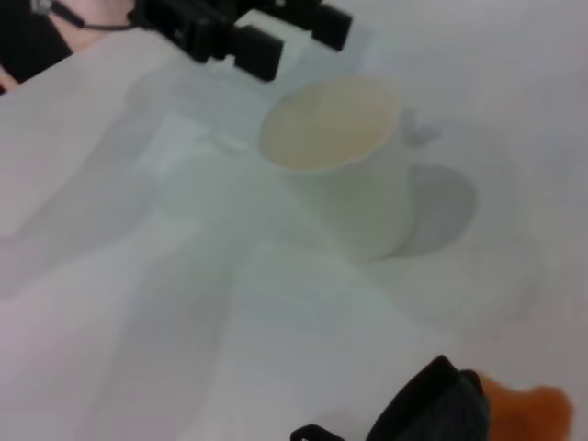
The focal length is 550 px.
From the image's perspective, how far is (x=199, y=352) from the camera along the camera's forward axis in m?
0.311

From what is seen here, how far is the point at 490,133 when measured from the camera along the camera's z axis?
1.127ft

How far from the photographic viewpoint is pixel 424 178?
0.337 m

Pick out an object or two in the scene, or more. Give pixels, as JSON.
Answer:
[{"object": "cup", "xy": [335, 161]}]

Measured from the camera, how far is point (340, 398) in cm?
26.6

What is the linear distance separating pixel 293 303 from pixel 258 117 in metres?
0.186

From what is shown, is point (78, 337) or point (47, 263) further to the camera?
point (47, 263)

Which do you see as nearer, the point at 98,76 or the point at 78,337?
the point at 78,337

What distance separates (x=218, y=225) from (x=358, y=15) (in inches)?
9.49

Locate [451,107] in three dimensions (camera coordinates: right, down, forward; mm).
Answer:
(100, -76, 370)

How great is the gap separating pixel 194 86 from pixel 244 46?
0.968 feet

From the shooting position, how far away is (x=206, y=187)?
40.4 cm

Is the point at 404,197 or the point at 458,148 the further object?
the point at 458,148

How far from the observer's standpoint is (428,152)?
350mm

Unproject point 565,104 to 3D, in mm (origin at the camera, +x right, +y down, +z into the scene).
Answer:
(160, -71, 339)

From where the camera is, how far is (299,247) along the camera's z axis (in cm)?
33.6

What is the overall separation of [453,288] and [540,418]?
0.073 meters

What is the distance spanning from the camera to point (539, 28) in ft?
1.291
